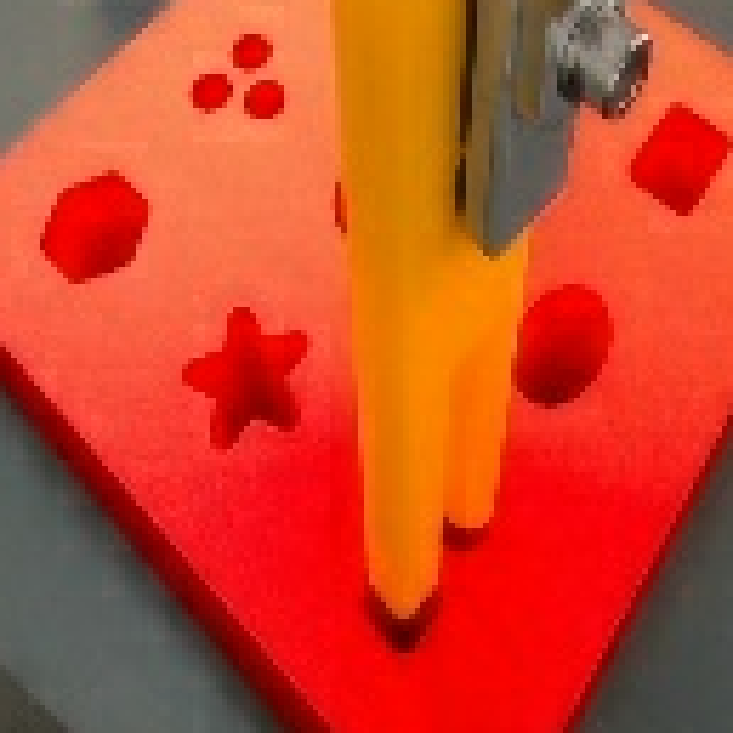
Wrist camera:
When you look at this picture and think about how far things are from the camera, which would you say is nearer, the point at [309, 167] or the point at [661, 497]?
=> the point at [661, 497]
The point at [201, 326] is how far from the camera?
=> 27.4 centimeters
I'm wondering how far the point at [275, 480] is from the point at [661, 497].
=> 10.8 centimeters
